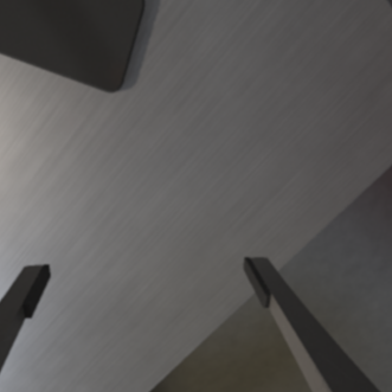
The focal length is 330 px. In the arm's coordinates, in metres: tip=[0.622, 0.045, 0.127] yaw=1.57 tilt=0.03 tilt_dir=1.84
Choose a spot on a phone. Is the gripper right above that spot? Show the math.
Phone: at (24, 2)
Where the gripper would land: (140, 166)
Offset right in the picture ≈ -0.072 m
Offset up in the picture ≈ 0.113 m
Picture right, in the arm's axes = (cos(yaw), sin(yaw)) = (cos(1.57), sin(1.57)) = (0.001, 1.000)
Picture up, in the arm's axes = (-sin(yaw), cos(yaw)) = (-1.000, 0.001)
Move = offset right * picture right + offset up * picture up = -0.072 * (0.001, 1.000) + 0.113 * (-1.000, 0.001) = (-0.113, -0.072) m
New position = tip + move = (0.622, 0.045) + (-0.113, -0.072) = (0.509, -0.027) m
Distance to move = sqrt((-0.113)^2 + (-0.072)^2) = 0.134 m
Lined up (within 0.02 m)? 0.134 >= 0.02, so no
